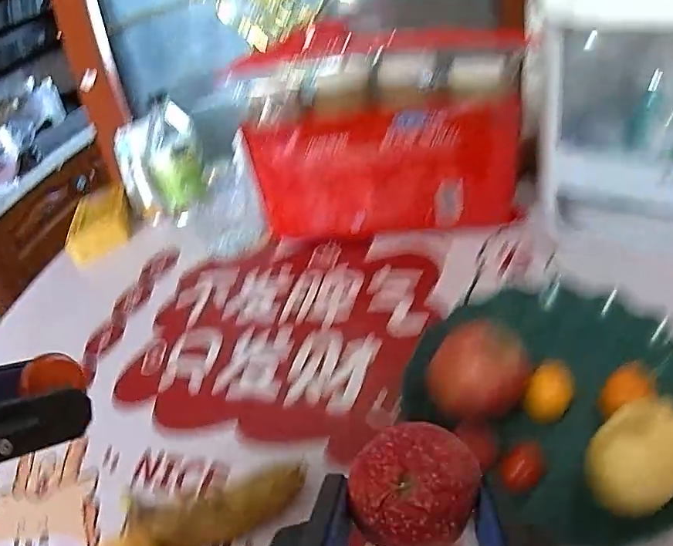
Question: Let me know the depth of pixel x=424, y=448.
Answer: 105 millimetres

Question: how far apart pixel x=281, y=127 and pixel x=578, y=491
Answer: 420 millimetres

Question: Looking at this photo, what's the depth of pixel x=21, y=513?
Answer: 329 millimetres

